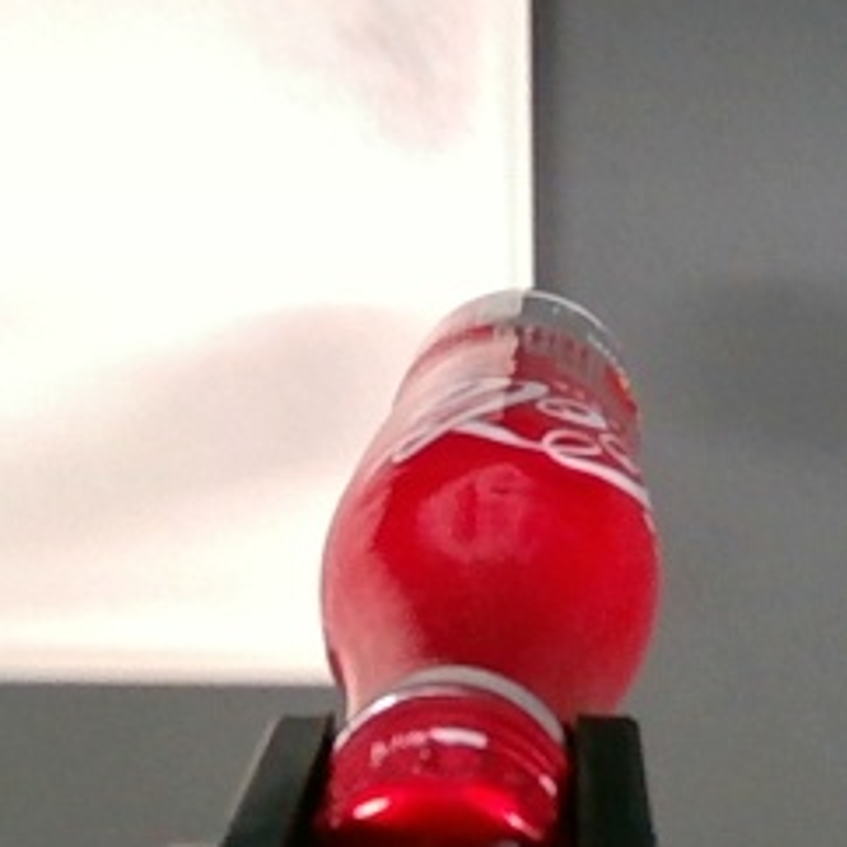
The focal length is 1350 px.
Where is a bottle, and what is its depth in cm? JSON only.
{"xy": [491, 554], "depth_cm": 18.4}
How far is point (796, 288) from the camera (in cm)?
42.2
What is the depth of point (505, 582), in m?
0.18
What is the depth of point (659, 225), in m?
0.42
